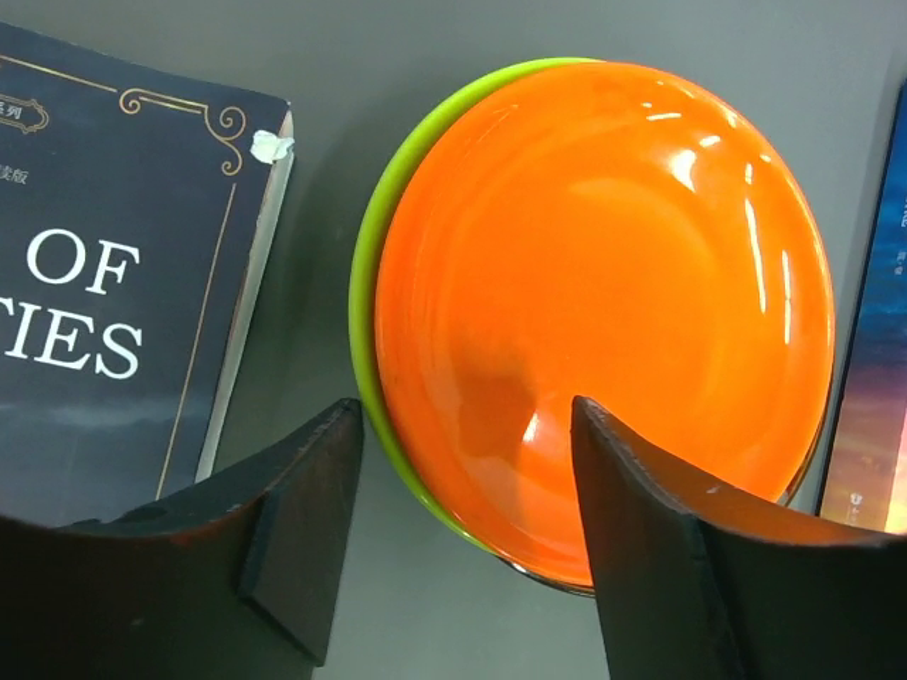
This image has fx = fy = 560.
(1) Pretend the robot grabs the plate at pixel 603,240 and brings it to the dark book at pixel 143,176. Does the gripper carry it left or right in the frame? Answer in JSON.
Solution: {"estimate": "left"}
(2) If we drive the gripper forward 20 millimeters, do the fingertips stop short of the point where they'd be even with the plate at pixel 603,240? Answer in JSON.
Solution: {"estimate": true}
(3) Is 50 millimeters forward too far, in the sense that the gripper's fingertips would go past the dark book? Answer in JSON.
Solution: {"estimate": true}
